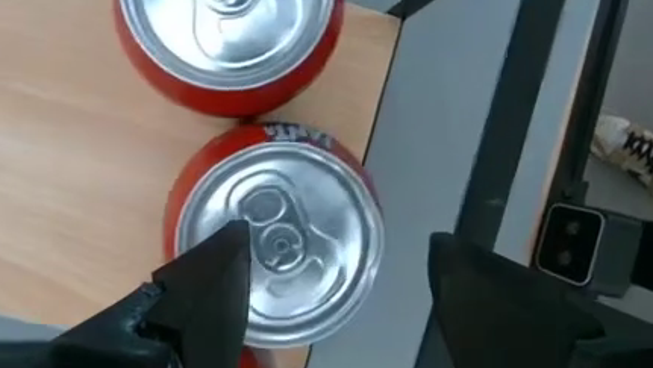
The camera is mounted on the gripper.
Please compare the point at (287, 155) and the point at (356, 358) and say which is nearer to the camera.
A. the point at (356, 358) B. the point at (287, 155)
B.
Would you say the point at (465, 17) or the point at (2, 76) is farther from the camera?
A. the point at (2, 76) B. the point at (465, 17)
B.
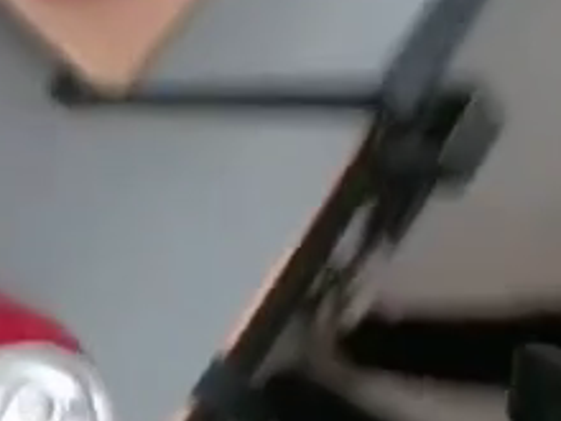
Please compare the point at (82, 381) and the point at (340, 271) and say which is nearer to the camera.
A. the point at (82, 381) B. the point at (340, 271)
A.
